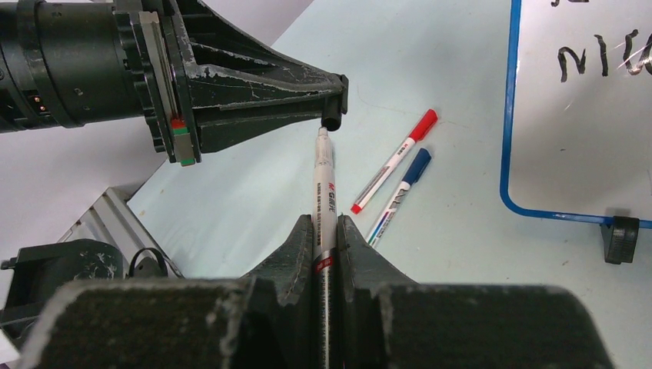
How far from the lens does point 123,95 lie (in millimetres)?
160

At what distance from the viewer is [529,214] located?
25.4 cm

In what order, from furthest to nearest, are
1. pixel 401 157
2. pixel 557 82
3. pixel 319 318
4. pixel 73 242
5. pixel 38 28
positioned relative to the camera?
pixel 401 157, pixel 73 242, pixel 557 82, pixel 38 28, pixel 319 318

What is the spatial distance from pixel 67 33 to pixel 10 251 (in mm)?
545

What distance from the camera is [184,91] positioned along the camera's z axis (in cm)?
14.8

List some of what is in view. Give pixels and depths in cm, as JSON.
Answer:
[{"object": "blue-capped marker", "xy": [400, 192], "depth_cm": 32.5}, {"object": "red-capped marker", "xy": [396, 157], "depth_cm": 34.7}, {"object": "cap", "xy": [333, 119], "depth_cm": 18.6}, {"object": "white marker", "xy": [324, 192], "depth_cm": 13.7}]

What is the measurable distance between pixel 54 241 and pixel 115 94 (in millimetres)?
534

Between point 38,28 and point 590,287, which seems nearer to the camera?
point 38,28

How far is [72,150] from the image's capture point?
499 millimetres

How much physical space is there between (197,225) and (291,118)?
0.30 m

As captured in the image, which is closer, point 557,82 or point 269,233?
point 557,82

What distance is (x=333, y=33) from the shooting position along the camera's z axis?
0.54 m

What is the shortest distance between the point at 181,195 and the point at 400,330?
1.613 ft

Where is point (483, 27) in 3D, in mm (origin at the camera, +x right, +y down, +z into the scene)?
(193, -198, 409)

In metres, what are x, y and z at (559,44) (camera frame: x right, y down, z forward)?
(0.151, -0.093, 0.214)

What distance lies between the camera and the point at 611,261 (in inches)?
9.08

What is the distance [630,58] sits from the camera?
20.0 centimetres

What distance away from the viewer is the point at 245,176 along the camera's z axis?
440mm
